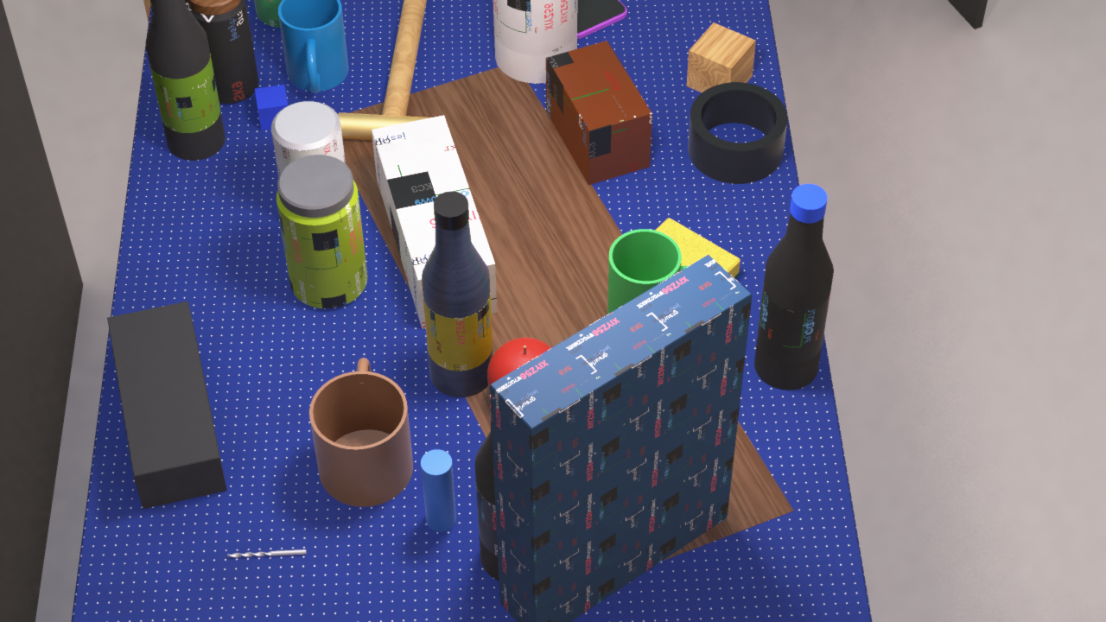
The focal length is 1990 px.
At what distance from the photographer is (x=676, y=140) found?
2.06m

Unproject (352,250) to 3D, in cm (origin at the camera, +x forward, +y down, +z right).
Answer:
(186.5, -5.6, -18.8)

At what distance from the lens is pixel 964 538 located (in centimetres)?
253.8

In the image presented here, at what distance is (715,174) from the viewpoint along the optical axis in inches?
79.35

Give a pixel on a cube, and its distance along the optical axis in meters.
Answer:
(270, 104), 2.050 meters

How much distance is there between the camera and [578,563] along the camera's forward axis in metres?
1.63

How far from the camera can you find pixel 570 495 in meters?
1.54

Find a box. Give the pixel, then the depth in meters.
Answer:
(598, 112), 1.973 meters

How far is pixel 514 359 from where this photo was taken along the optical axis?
1.79 m

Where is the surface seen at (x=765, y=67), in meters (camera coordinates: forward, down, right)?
(2.126, -0.259, 0.226)

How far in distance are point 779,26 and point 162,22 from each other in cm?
145.0

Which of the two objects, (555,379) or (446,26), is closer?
(555,379)

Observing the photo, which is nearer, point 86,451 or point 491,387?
point 491,387

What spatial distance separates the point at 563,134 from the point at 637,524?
21.08 inches

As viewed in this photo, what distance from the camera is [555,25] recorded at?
2056 mm

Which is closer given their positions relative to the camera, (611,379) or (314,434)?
(611,379)

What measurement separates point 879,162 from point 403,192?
122.8cm

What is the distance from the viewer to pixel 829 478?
178.6 centimetres

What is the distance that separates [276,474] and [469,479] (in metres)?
0.17
